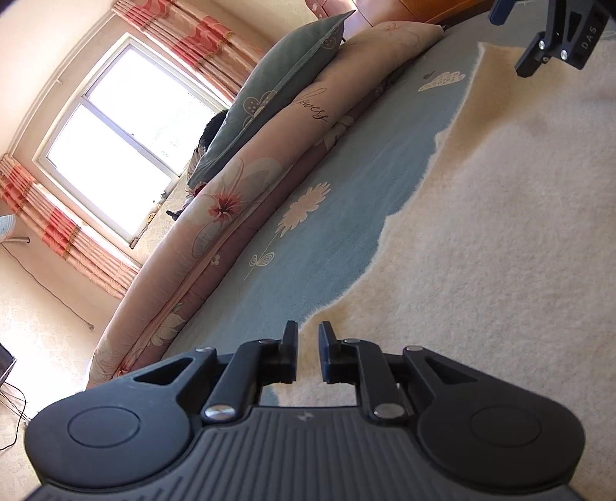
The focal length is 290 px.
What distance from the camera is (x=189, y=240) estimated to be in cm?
67.4

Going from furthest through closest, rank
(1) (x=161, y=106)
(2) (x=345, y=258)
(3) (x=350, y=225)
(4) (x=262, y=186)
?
(1) (x=161, y=106) > (4) (x=262, y=186) > (3) (x=350, y=225) > (2) (x=345, y=258)

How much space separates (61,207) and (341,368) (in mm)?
2626

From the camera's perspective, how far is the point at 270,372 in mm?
97

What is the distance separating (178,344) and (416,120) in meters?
0.738

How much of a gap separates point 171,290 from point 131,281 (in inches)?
66.79

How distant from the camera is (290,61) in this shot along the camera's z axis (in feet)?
2.232

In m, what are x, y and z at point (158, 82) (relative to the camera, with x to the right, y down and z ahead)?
(-1.250, -1.519, 1.870)

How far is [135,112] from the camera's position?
1.885 m

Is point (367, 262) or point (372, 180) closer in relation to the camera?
point (367, 262)

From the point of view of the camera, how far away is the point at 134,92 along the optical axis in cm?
182.7

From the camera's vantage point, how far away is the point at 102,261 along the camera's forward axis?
1917mm

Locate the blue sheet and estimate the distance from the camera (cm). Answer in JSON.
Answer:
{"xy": [327, 216], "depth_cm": 44.7}

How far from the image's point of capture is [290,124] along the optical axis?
64.9 cm

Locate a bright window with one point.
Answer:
(127, 143)

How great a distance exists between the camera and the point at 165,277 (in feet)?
2.272

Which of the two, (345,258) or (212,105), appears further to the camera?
(212,105)

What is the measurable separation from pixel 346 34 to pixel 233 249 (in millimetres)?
1282

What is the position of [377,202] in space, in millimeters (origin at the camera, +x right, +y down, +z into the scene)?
(94, -74, 355)
